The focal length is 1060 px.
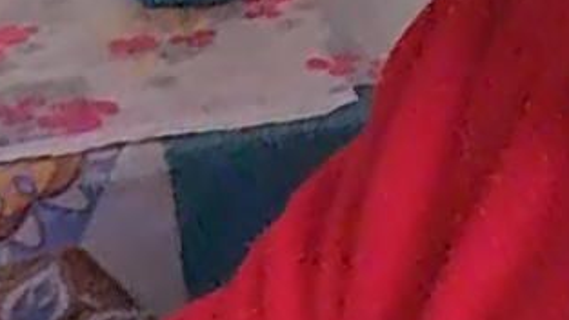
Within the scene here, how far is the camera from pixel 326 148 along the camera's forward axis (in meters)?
0.851

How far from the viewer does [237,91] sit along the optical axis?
86.7 centimetres

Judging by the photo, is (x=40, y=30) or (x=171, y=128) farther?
(x=40, y=30)

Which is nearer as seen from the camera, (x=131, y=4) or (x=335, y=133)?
(x=335, y=133)

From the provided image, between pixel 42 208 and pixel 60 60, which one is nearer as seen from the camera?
pixel 42 208

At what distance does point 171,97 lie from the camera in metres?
0.854

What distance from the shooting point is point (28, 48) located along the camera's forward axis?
1.001 metres

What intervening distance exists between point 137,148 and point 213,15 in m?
0.258

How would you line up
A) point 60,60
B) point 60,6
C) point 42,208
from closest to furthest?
point 42,208
point 60,60
point 60,6

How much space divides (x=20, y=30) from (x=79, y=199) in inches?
13.26

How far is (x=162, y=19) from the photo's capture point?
3.343 feet

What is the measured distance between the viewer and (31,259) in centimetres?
81.4

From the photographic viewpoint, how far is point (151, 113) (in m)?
0.832

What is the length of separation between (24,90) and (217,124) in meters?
0.198

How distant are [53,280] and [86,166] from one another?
0.344ft

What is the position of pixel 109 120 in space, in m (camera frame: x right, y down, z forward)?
(-0.138, -0.031, 0.830)

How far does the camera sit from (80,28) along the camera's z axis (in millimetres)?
1039

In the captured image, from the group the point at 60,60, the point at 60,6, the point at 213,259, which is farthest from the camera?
the point at 60,6

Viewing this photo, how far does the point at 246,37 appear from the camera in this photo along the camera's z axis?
966 mm

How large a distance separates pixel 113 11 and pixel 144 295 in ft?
1.051

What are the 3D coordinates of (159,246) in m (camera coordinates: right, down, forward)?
(-0.102, 0.070, 0.858)

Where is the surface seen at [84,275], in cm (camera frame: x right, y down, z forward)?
(-16.1, 9.3, 84.6)

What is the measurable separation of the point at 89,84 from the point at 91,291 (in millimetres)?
175
